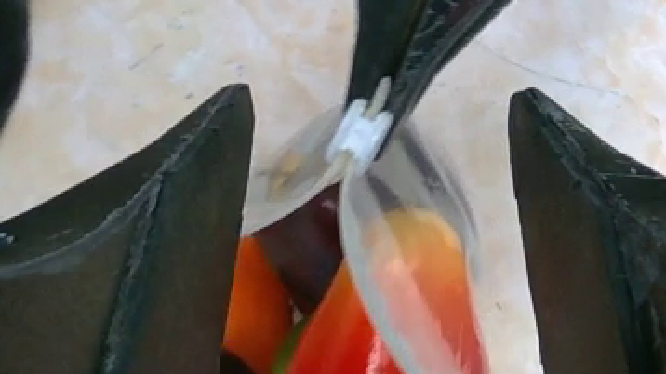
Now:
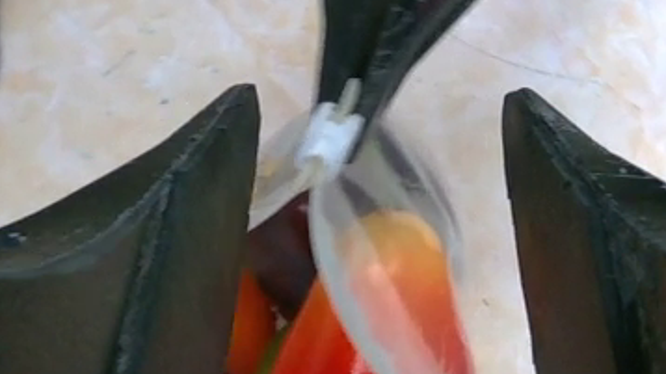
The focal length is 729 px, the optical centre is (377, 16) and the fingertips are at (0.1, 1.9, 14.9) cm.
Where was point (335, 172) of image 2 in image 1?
[365, 166]
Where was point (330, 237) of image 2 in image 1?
[356, 229]
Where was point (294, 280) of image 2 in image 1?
[315, 272]
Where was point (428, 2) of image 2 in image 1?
[460, 7]
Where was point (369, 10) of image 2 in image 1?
[401, 12]
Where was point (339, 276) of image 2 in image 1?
[364, 268]
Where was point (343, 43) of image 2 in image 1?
[375, 43]
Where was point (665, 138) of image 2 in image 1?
out of view
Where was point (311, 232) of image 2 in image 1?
[340, 224]
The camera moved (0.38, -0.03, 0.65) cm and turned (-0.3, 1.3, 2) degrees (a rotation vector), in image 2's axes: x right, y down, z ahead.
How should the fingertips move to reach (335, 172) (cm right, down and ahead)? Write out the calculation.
Same point in image 1: (365, 166)
Lens distortion: small
Corrected for the turn = (365, 166) rotated by (0.3, -1.3, -2) degrees = (354, 163)
Parallax in x = 354 - 335 = 19 px
Pixels from centre = 354 - 377 = -23 px
Depth = (focal length × move right - pixels from centre × move ahead) / parallax = (729 × 0.38 - (-23) × 0.65) / 19 = (277.02 - (-14.95)) / 19 = 291.97 / 19 = 15.4 cm
Right of the camera = (x - centre x) × depth / focal length = (335 - 377) × 15.4 / 729 = -0.9 cm
Down from the camera = (y - centre y) × depth / focal length = (172 - 16) × 15.4 / 729 = 3.3 cm
From the fingertips = (right, down, depth) - fingertips = (-0.9, 3.3, 15.4) - (0.1, 1.9, 14.9) = (-1.0, 1.4, 0.5) cm
Between the fingers? maybe
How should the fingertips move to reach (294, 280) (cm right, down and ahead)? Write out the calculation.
Same point in image 1: (315, 272)
Lens distortion: small
Corrected for the turn = (315, 272) rotated by (0.3, -1.3, -2) degrees = (307, 271)
Parallax in x = 307 - 294 = 13 px
Pixels from centre = 307 - 377 = -70 px
Depth = (focal length × move right - pixels from centre × move ahead) / parallax = (729 × 0.38 - (-70) × 0.65) / 13 = (277.02 - (-45.5)) / 13 = 322.52 / 13 = 24.8 cm
Right of the camera = (x - centre x) × depth / focal length = (294 - 377) × 24.8 / 729 = -2.8 cm
Down from the camera = (y - centre y) × depth / focal length = (280 - 16) × 24.8 / 729 = 9.0 cm
From the fingertips = (right, down, depth) - fingertips = (-2.8, 9.0, 24.8) - (0.1, 1.9, 14.9) = (-2.9, 7.1, 9.9) cm
Between the fingers? no
